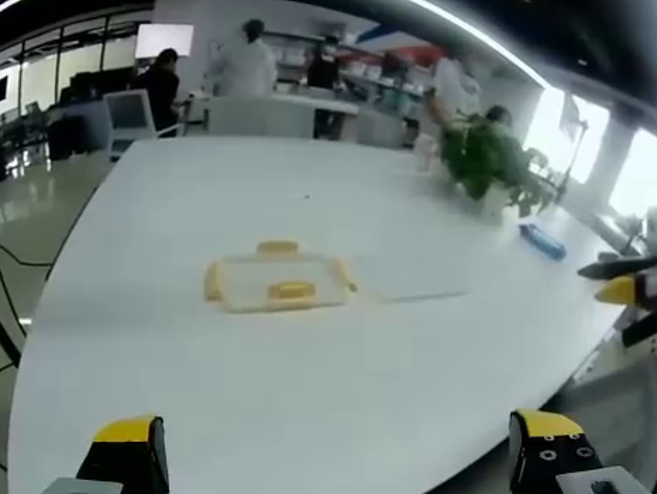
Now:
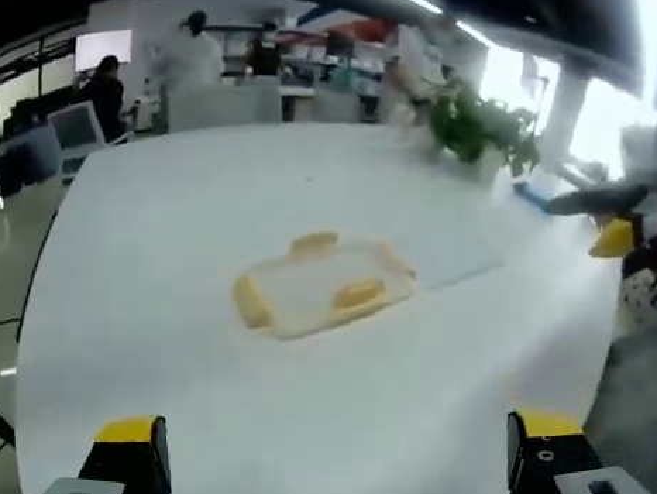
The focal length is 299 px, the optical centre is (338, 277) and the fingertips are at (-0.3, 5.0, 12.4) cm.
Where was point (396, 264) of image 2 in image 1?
[341, 276]
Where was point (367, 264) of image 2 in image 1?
[319, 273]
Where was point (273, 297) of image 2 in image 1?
[227, 282]
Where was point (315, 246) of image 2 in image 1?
[278, 251]
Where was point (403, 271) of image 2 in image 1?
[345, 283]
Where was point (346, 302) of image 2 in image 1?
[278, 295]
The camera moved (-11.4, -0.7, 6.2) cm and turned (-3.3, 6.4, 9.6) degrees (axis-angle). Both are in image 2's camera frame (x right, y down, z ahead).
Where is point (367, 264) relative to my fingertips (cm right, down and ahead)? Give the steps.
Match in image 1: (319, 273)
Lens distortion: small
With the camera's turn undone = (319, 273) rotated by (3.3, -6.4, -9.6) degrees = (283, 262)
Parallax in x = 283 - 367 = -84 px
Pixels from centre = 283 - 338 = -55 px
Depth = (focal length * move right - pixels from centre * move ahead) / parallax = (299 * (-11.4) - (-55) * 6.2) / (-84) = (-3408.6 - (-341)) / (-84) = -3067.6 / (-84) = 36.5 cm
Right of the camera = (x - centre x) * depth / focal length = (367 - 338) * 36.5 / 299 = 3.5 cm
Down from the camera = (y - centre y) * depth / focal length = (264 - 277) * 36.5 / 299 = -1.6 cm
Offset = (right, down, depth) - fingertips = (3.5, -1.6, 36.5) - (-0.3, 5.0, 12.4) = (3.8, -6.6, 24.1) cm
If I closed now, would that point be between the fingertips? no
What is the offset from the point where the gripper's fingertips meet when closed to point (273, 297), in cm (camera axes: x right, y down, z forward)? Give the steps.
Match in image 1: (227, 282)
Lens distortion: small
With the camera's turn undone = (227, 282) rotated by (3.3, -6.4, -9.6) degrees = (189, 287)
Parallax in x = 189 - 273 = -84 px
Pixels from centre = 189 - 338 = -149 px
Depth = (focal length * move right - pixels from centre * move ahead) / parallax = (299 * (-11.4) - (-149) * 6.2) / (-84) = (-3408.6 - (-923.8)) / (-84) = -2484.8 / (-84) = 29.6 cm
Right of the camera: about -6.6 cm
Down from the camera: about 2.1 cm
Offset = (right, down, depth) - fingertips = (-6.6, 2.1, 29.6) - (-0.3, 5.0, 12.4) = (-6.3, -2.9, 17.2) cm
If I closed now, would that point be between the fingertips? no
